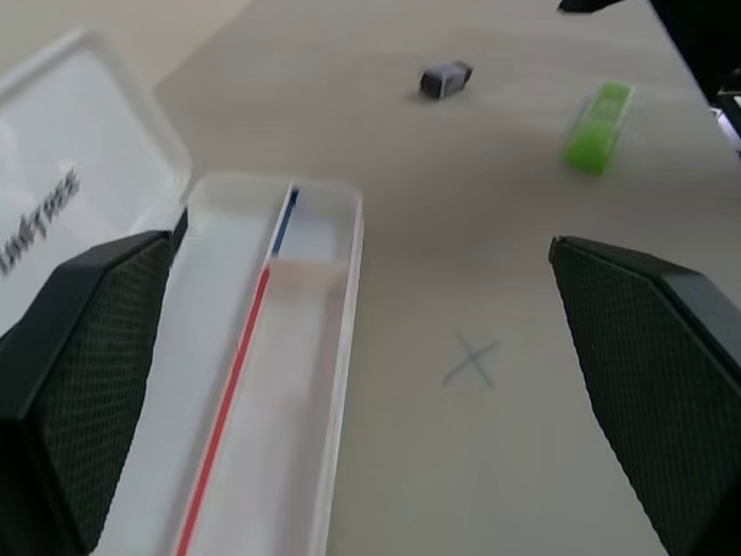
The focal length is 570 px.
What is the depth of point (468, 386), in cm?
20.4
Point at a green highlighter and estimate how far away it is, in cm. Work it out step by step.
Position in the image: (592, 140)
Edges: (581, 119), (619, 132)
Span in pixels = √((619 − 581)² + (132 − 119)²) = 40 px
True span ≈ 2.4 cm
Depth = focal length × true span / span in pixels = 570 × 2.4 / 40 = 34.2 cm
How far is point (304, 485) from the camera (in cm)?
17.1
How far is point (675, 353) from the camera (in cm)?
6.8
